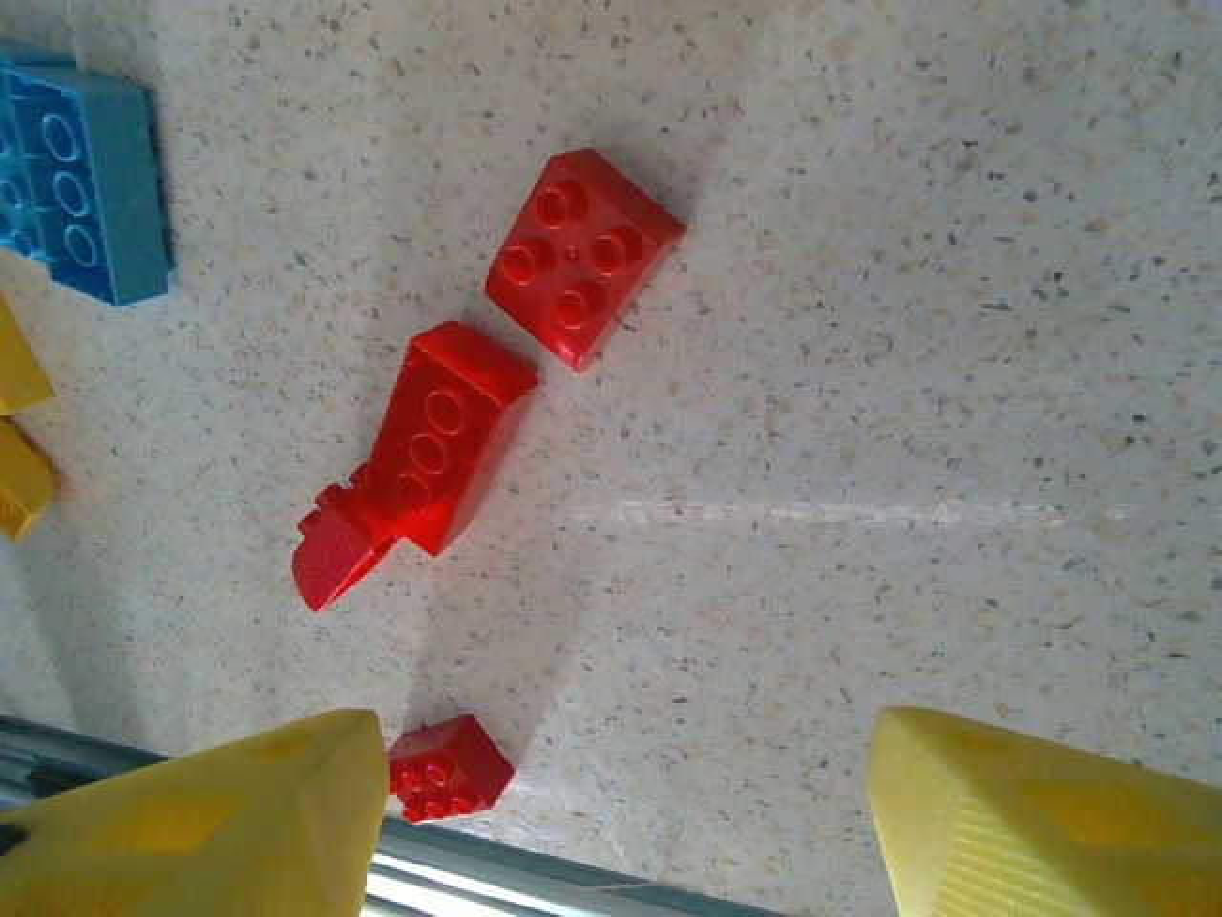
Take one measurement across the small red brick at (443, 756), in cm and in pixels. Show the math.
True span ≈ 3.6 cm
Edge pixels: (434, 724), (462, 815)
Span in pixels = sqrt((462 - 434)^2 + (815 - 724)^2) = 95 px
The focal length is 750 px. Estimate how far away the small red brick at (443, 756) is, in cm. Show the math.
Distance = focal length * true span / span in pixels = 750 * 3.6 / 95 = 28.4 cm
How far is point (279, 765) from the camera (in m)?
0.07
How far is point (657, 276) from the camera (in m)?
0.19
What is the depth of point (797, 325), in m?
0.18
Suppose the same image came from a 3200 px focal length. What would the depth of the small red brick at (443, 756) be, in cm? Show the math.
Distance = focal length * true span / span in pixels = 3200 * 3.6 / 95 = 121.3 cm
